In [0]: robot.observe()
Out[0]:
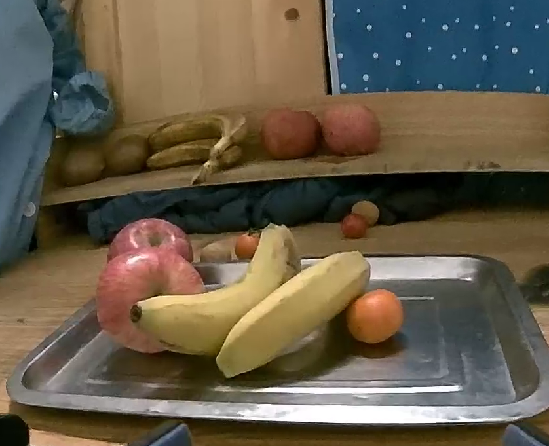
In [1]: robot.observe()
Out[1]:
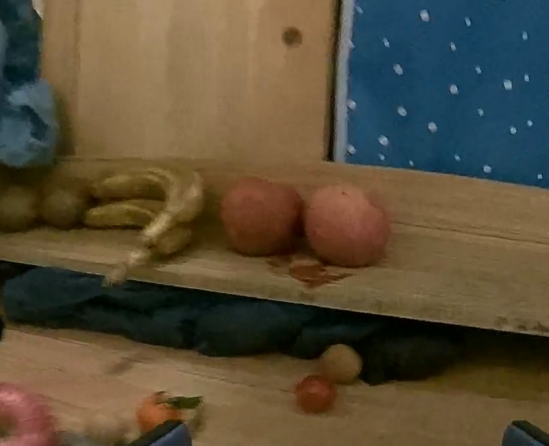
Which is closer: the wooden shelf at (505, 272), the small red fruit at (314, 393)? The small red fruit.
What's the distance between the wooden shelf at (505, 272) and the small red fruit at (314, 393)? 18.2 cm.
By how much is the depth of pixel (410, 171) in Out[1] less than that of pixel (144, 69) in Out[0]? 26.1 cm.
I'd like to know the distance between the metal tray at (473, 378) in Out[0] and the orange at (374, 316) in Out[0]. 6.4 cm.
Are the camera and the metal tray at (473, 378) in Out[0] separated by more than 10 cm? Yep.
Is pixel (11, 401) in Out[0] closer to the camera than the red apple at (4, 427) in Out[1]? Nope.
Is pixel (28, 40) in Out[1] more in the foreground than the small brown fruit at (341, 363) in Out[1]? Nope.
